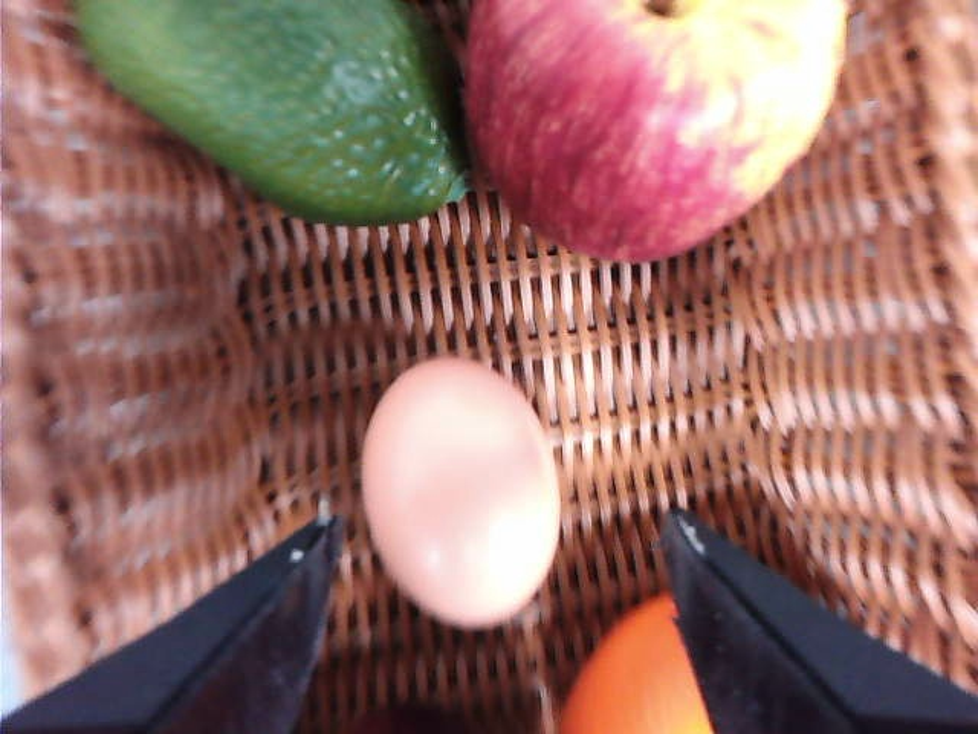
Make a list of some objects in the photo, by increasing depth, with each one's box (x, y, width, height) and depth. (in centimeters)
1. red yellow apple: [466, 0, 379, 261], 11.2 cm
2. green avocado: [76, 0, 390, 225], 12.9 cm
3. brown egg: [362, 358, 197, 269], 14.2 cm
4. orange fruit: [561, 595, 151, 139], 14.2 cm
5. brown wicker basket: [3, 0, 975, 731], 15.8 cm

